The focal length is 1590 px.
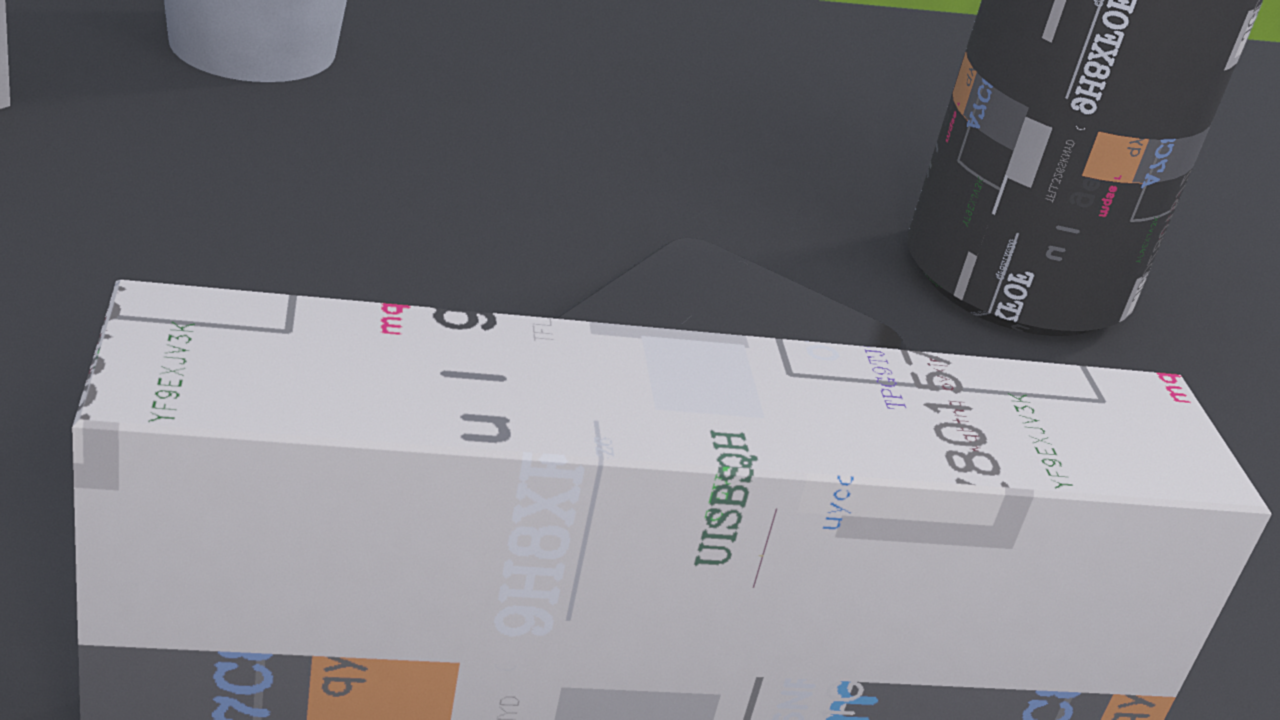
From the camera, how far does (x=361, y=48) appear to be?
21.40 inches

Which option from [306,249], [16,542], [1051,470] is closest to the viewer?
[1051,470]

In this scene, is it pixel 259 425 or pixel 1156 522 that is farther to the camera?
pixel 1156 522

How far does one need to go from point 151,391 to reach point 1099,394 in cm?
15.4

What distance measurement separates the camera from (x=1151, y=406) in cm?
27.0

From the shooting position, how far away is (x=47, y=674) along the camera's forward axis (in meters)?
0.296

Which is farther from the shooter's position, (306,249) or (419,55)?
(419,55)

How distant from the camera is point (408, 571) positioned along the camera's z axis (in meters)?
0.239

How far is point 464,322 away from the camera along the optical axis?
0.254 meters

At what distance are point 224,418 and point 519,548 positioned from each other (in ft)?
0.156

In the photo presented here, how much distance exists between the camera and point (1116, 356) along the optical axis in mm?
464

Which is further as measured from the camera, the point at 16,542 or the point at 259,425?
the point at 16,542

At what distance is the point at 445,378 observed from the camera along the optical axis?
240 mm

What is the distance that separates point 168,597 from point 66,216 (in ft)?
0.718

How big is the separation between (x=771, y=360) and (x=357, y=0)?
0.364 meters

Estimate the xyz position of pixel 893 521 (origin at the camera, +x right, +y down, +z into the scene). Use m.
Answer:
(0.039, 0.025, 0.243)

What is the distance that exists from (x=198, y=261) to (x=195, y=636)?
0.196m

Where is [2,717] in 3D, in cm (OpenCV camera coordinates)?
(-11.5, 6.4, 28.6)

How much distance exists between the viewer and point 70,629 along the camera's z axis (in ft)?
1.005

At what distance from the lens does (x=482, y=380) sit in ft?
0.792

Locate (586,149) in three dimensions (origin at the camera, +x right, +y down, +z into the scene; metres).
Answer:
(-0.017, -0.068, 0.512)

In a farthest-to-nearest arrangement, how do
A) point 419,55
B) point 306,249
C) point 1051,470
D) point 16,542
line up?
point 419,55 > point 306,249 > point 16,542 > point 1051,470
